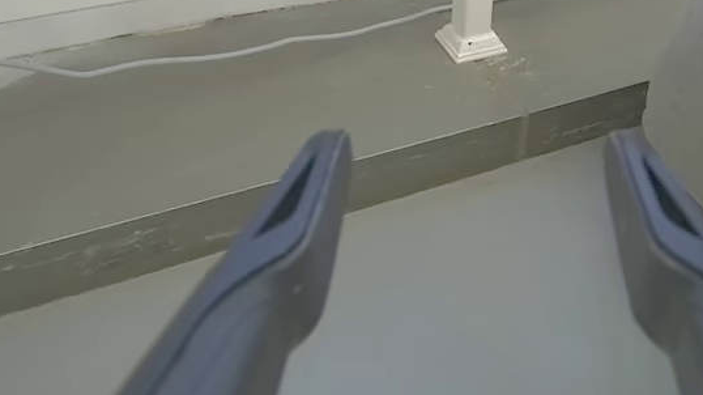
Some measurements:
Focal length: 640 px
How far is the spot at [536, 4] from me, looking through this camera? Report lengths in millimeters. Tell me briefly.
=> Maybe 860 mm.
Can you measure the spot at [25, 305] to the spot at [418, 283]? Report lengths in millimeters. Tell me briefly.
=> Just about 367 mm.
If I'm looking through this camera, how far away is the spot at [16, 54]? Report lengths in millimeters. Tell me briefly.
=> Somewhere near 820 mm.
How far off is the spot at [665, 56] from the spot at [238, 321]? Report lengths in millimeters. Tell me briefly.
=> Straight line: 565 mm.
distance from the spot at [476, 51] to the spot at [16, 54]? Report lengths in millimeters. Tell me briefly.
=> Around 562 mm.
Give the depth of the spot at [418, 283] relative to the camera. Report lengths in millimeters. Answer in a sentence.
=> Its depth is about 641 mm.
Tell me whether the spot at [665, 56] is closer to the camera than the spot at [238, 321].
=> No
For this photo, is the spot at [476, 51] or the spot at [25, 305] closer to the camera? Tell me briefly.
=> Should be the spot at [25, 305].
